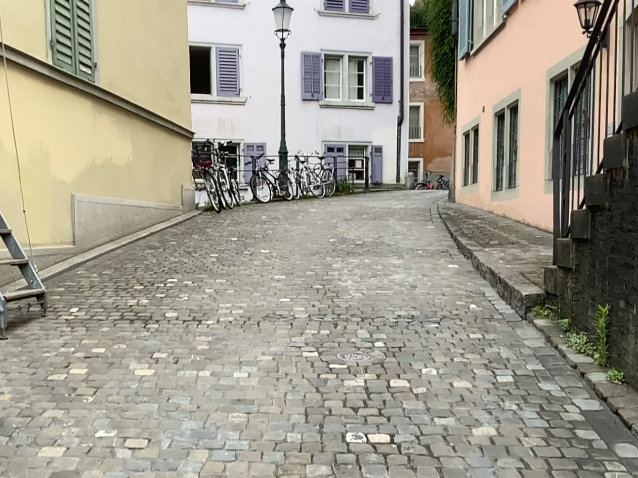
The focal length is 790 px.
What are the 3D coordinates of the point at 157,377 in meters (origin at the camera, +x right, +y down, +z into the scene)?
(-0.84, 0.72, 4.03)

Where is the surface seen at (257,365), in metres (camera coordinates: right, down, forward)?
(-0.34, 0.69, 4.25)

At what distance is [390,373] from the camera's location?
164 inches

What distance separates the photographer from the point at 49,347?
453 cm

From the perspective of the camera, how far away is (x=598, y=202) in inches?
170

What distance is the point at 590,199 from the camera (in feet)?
14.5

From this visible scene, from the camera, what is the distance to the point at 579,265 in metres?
4.64

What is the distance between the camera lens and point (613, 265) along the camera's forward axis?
4098 millimetres

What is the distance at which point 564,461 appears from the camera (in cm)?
313

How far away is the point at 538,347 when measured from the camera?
15.5ft

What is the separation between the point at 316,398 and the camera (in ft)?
12.3
